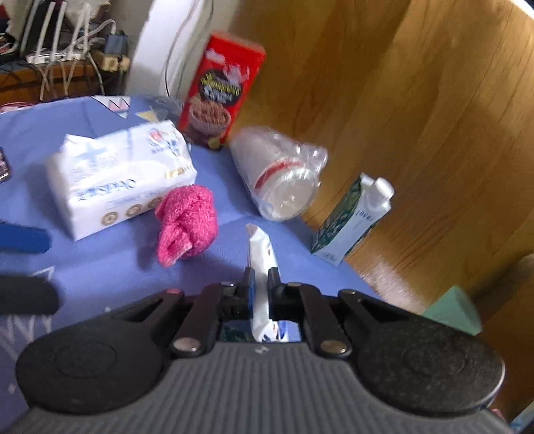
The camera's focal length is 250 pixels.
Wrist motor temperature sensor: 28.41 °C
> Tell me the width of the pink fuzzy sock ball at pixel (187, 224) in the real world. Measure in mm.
48 mm
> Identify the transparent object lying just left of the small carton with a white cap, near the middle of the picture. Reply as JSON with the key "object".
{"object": "clear plastic bottle"}
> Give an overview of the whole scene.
Several household items, including a red box, a white package, a clear bottle, a small carton and a pink fuzzy bundle, lie on a blue surface beside a brown wooden-looking panel. Black gripper parts fill the bottom of the view, with a white-tipped object standing up between them. Some cables and other equipment are visible in the upper left background.
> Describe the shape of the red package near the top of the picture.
It is a rectangular box.
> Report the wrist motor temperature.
The wrist motor temperature is 28.41 °C.
